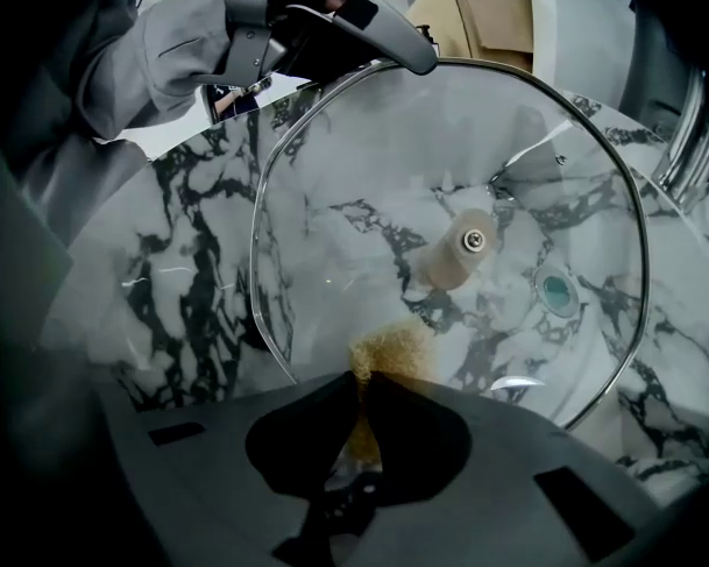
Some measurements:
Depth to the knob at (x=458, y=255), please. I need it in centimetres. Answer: 11 cm from the camera.
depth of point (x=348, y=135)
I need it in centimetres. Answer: Maybe 18 cm.
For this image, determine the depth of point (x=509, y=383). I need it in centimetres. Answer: Around 10 cm.
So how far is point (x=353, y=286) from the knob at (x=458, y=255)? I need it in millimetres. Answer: Straight line: 103 mm.
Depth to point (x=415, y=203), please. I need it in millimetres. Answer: The camera is 228 mm from point (x=415, y=203).
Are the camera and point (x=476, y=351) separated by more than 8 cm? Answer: Yes
